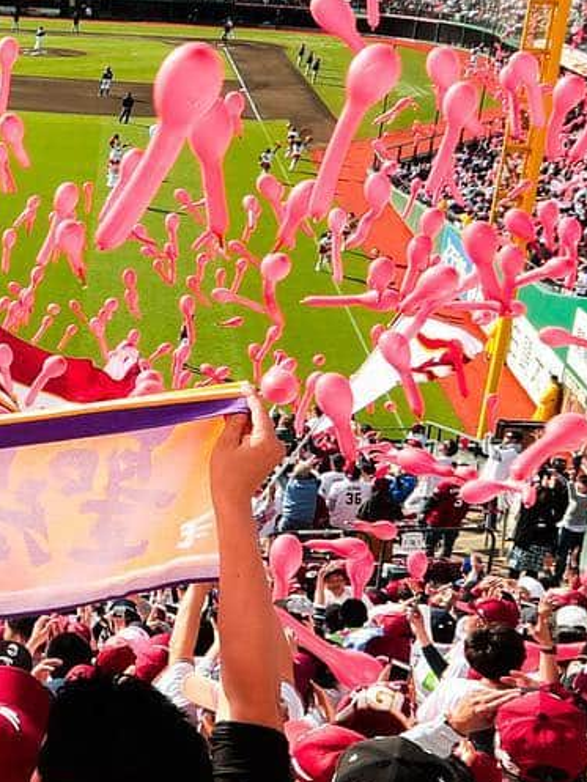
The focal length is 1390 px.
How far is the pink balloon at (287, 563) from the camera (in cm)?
666.0
